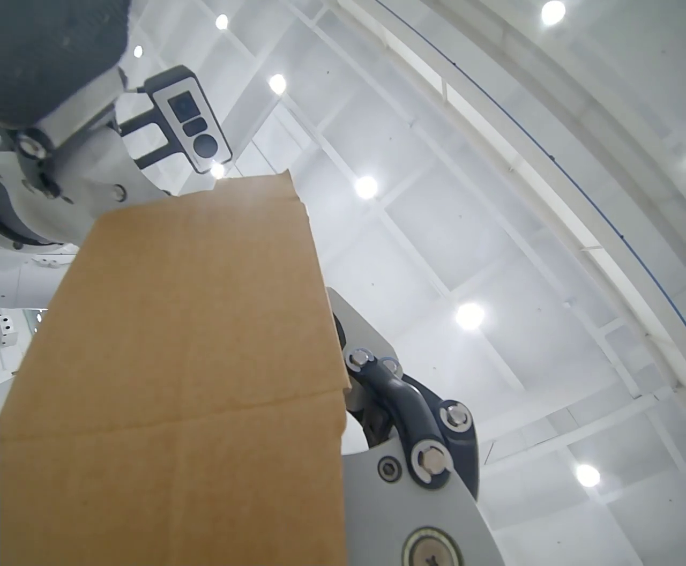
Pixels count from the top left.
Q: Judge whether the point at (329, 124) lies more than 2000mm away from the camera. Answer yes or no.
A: Yes.
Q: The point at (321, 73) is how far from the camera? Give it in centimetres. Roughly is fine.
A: Looks like 516cm.
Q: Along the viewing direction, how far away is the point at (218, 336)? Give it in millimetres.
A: Depth: 68mm.
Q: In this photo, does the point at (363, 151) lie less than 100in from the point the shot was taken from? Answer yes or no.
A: No.
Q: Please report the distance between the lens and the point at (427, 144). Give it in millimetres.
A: 4749mm, roughly.
